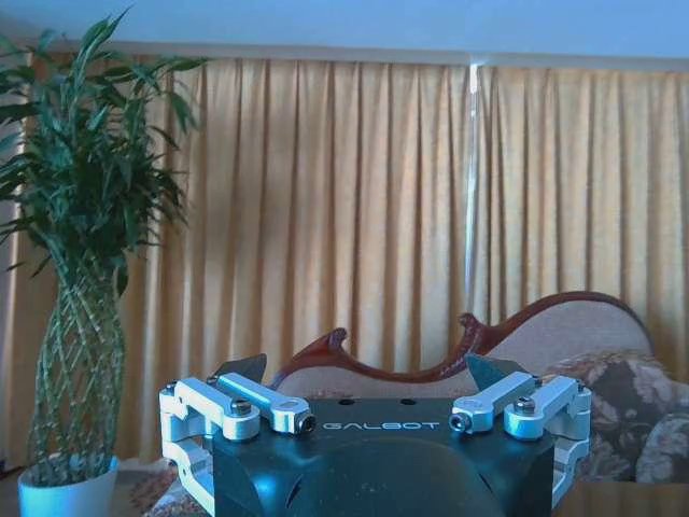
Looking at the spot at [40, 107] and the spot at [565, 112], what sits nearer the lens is the spot at [40, 107].
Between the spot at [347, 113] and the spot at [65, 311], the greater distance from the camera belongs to the spot at [347, 113].
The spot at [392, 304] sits 237 centimeters from the camera.
